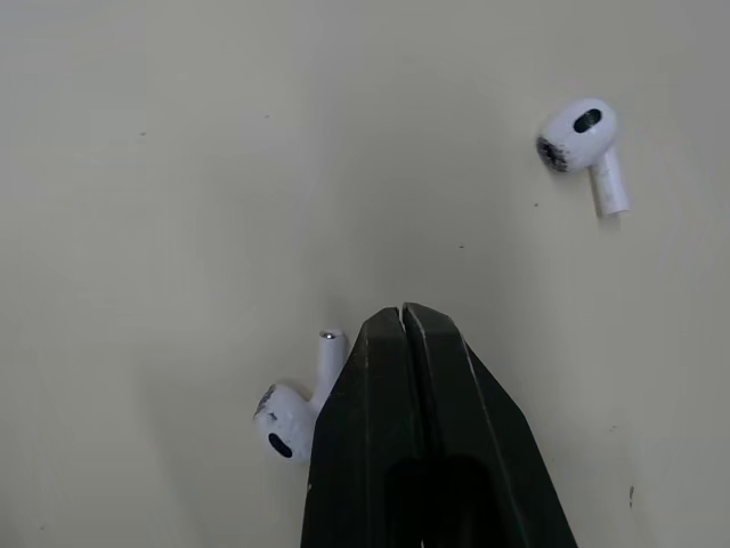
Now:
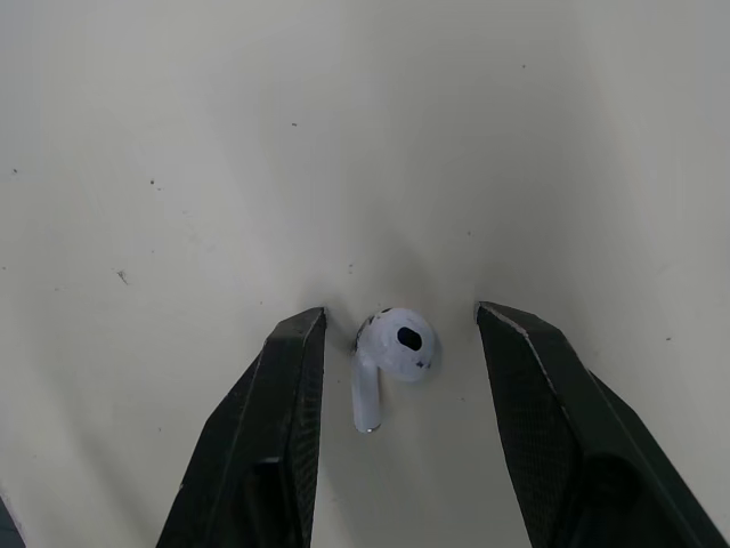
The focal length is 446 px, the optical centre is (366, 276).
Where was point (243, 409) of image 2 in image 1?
on the gripper
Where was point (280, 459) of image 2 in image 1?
on the gripper
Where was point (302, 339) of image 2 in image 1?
on the gripper
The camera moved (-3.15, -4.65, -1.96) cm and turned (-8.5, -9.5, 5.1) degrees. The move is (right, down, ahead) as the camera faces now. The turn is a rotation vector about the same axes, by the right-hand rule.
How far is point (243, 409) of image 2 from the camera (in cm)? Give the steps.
In image 1: it moves with the camera, so can't triangulate
Estimated depth ≈ 6.7 cm
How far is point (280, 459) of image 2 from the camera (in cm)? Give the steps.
In image 1: it moves with the camera, so can't triangulate
Estimated depth ≈ 6.0 cm
